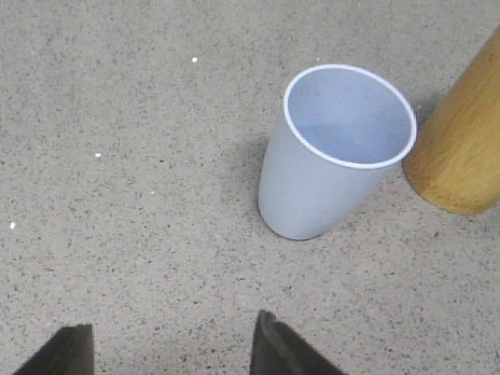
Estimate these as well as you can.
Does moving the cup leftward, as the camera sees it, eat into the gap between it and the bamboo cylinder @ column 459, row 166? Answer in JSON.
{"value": "no"}

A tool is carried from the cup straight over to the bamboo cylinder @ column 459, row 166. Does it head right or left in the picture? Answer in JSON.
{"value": "right"}

